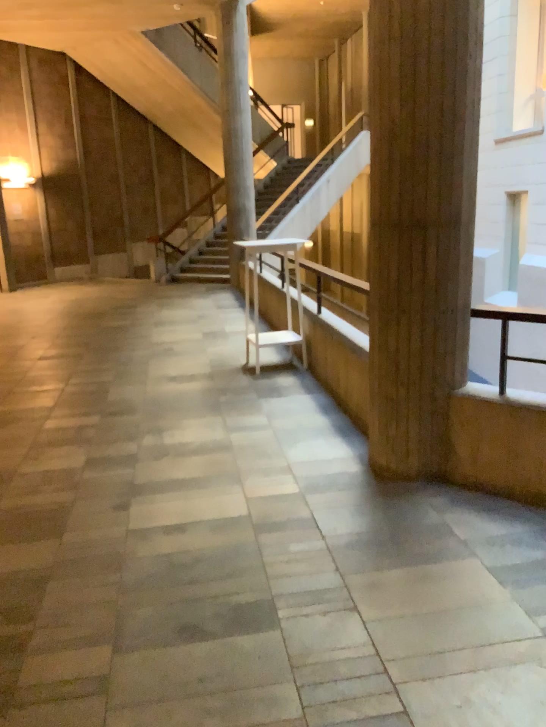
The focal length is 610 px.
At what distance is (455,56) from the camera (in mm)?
2822

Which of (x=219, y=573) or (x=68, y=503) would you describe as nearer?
(x=219, y=573)

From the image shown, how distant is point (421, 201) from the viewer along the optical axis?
2980mm

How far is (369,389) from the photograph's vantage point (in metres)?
3.49

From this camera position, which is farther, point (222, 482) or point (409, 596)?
point (222, 482)

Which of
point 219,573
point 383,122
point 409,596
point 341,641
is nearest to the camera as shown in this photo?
point 341,641

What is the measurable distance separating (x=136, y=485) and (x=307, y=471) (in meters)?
0.97

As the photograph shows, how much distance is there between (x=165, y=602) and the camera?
2396 millimetres

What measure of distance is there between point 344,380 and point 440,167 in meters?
1.78

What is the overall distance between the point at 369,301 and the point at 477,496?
1173 millimetres

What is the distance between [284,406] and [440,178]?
2246 millimetres

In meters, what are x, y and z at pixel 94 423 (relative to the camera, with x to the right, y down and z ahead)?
(-1.30, 0.49, 4.45)

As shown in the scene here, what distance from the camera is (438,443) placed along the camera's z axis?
130 inches

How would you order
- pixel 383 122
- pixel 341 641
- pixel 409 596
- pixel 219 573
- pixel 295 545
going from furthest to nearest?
pixel 383 122
pixel 295 545
pixel 219 573
pixel 409 596
pixel 341 641

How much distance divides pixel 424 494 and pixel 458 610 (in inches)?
37.5

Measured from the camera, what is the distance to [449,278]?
3.10 metres

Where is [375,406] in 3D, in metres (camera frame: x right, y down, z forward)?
(0.58, 0.28, 3.43)

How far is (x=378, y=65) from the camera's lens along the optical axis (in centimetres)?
296

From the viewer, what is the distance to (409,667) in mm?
2025

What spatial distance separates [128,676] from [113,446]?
2.12 m

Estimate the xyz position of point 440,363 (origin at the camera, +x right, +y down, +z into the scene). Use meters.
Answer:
(0.88, 0.04, 3.19)

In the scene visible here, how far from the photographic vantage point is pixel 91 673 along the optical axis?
6.71ft

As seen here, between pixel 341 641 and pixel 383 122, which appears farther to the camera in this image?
pixel 383 122
